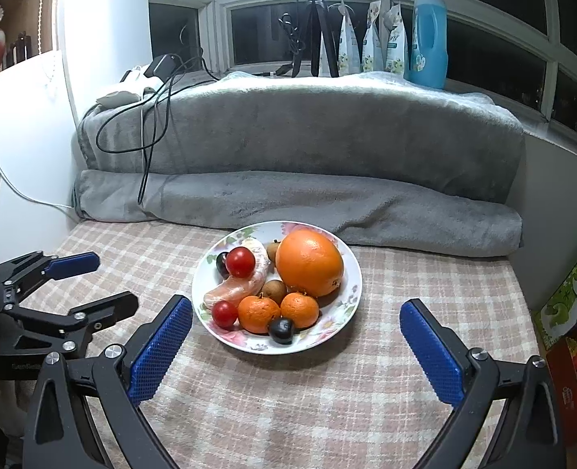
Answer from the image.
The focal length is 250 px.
**distance camera the blue bottle at column 429, row 36**
0.377m

**Depth reading at the rolled grey blanket at column 301, row 199?**
0.340m

**In this picture, how far from the camera is the tripod at column 317, row 31?**
0.349m

**depth from camera for pixel column 445, row 219**
0.287m

**For the log: distance between the tripod at column 317, row 31 and the blue bottle at column 429, row 36?**
0.294m

